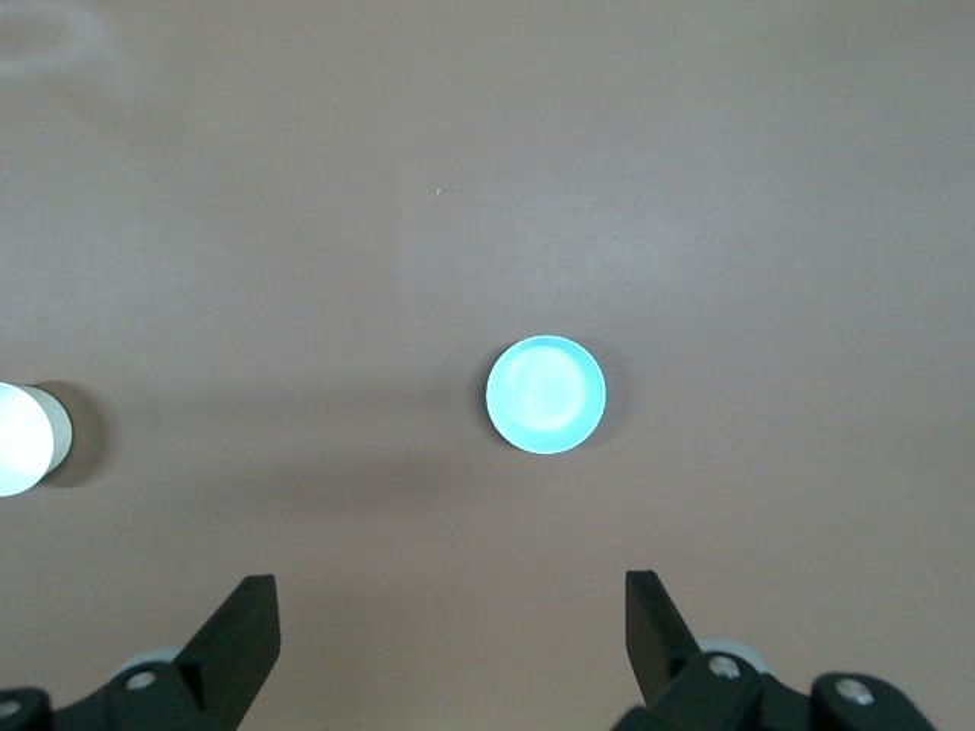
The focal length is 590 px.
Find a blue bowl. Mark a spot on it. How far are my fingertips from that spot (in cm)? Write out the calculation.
Where the fingertips would meet: pixel (452, 582), depth: about 16.4 cm
Blue bowl: pixel (546, 384), depth: about 62.7 cm
Forward = object depth - fingertip depth = 62.7 - 16.4 = 46.3 cm
Right of the fingertips: about 6.9 cm
Down from the fingertips: about -4.2 cm
Total distance = sqrt(forward^2 + right^2 + down^2) = sqrt(46.3^2 + 6.9^2 + (-4.2)^2) = 47.0 cm
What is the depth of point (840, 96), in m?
0.597
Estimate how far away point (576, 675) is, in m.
0.672
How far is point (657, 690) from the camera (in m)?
0.120
